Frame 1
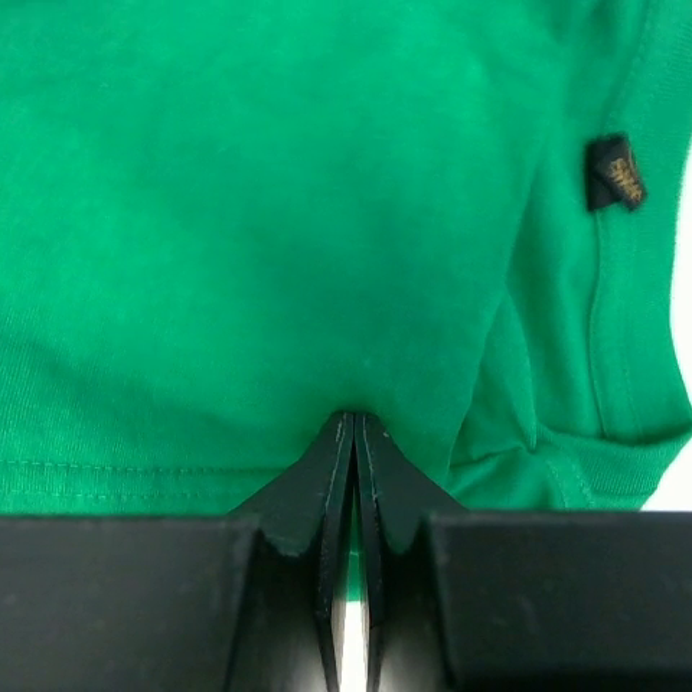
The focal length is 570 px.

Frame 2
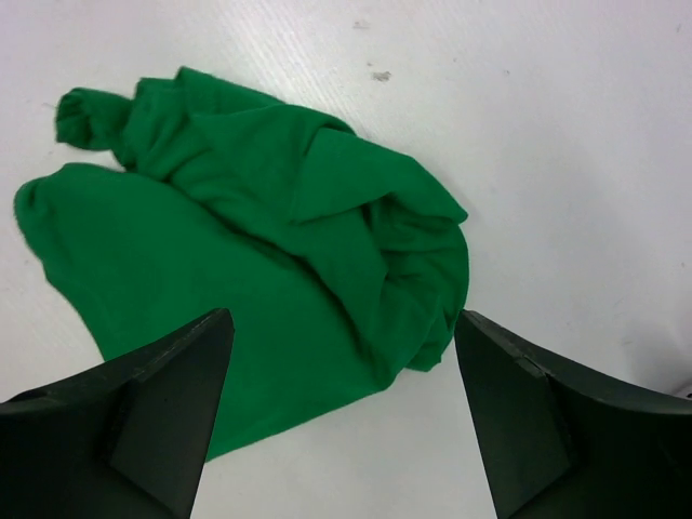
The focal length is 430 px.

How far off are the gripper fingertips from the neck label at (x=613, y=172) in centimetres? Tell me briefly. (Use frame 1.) The distance from the fingertips to the neck label at (x=613, y=172) is 8.9 cm.
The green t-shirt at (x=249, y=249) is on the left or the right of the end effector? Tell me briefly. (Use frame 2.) To reach the green t-shirt at (x=249, y=249), the hand has to go left.
